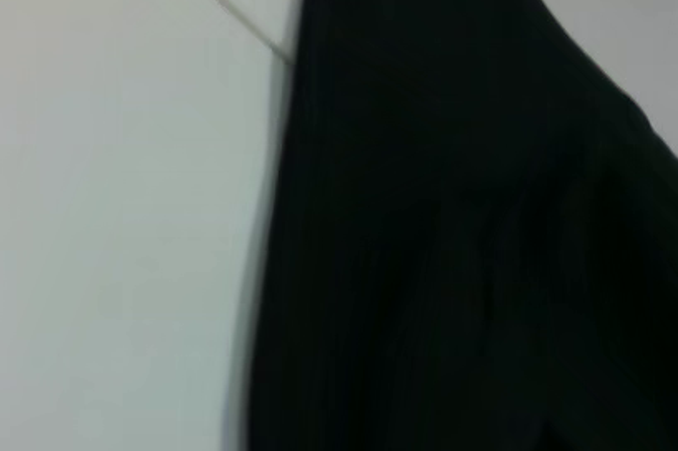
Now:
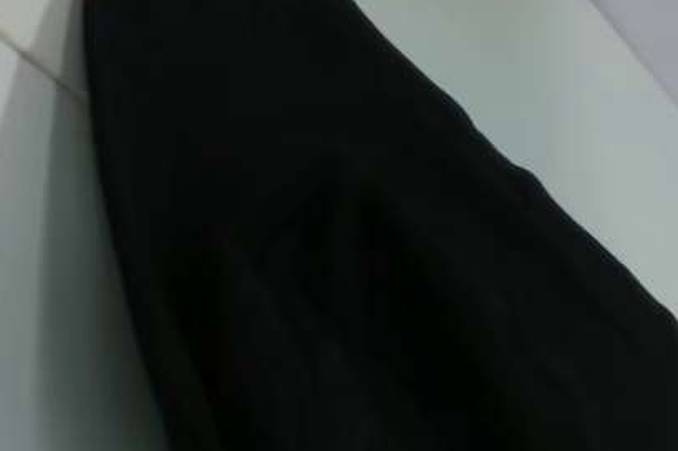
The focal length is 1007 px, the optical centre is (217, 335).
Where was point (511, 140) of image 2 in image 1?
out of view
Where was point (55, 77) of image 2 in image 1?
[286, 58]
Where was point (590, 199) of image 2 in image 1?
out of view
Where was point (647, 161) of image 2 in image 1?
out of view
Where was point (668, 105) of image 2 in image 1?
out of view
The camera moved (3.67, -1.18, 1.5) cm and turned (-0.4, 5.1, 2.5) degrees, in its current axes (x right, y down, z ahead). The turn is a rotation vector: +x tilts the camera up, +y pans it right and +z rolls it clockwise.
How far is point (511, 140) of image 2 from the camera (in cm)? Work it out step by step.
Match in image 1: out of view, so can't triangulate
Depth ≈ 56.4 cm
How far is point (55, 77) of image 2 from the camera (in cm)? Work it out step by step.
Match in image 1: (286, 58)
Lens distortion: small
Corrected for the turn = (286, 58) rotated by (0.4, -5.1, -2.5) degrees = (184, 50)
Disparity in x = 184 - 55 = 129 px
Pixels from centre = 184 - 217 = -33 px
Depth = (focal length · move right - pixels from centre · move ahead) / disparity = (1007 · 3.67 - (-33) · 1.5) / 129 = (3695.69 - (-49.5)) / 129 = 3745.19 / 129 = 29.0 cm
